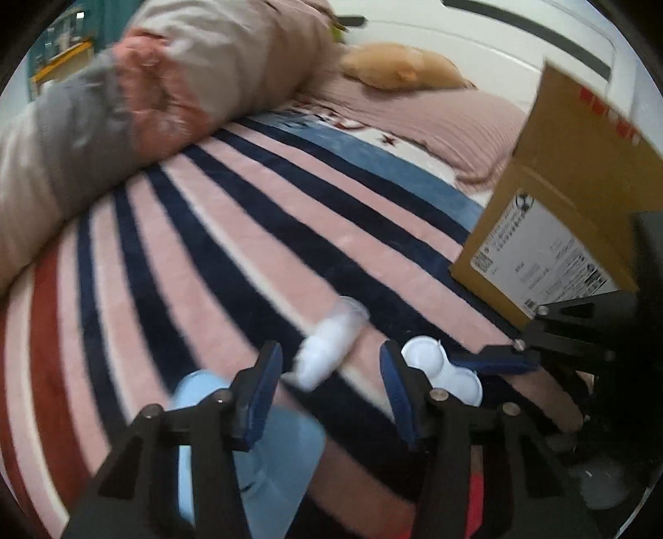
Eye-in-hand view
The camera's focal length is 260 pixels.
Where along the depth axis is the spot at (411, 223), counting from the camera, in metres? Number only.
0.237
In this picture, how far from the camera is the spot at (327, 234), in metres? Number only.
0.221
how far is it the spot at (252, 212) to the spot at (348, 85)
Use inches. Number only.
15.4
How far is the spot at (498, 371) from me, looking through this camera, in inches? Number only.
5.0
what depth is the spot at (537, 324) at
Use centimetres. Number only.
11.9
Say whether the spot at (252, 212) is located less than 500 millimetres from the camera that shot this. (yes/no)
Yes.
